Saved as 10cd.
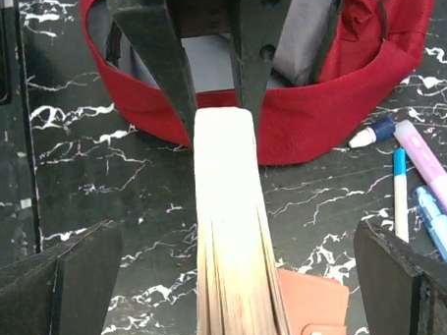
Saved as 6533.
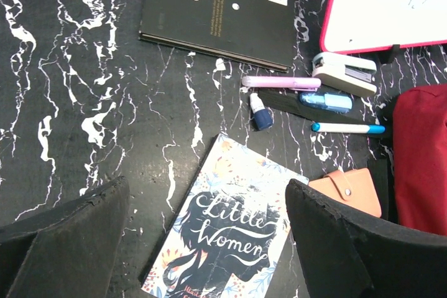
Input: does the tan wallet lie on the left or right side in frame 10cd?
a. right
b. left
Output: a
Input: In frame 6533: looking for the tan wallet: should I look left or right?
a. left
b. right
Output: b
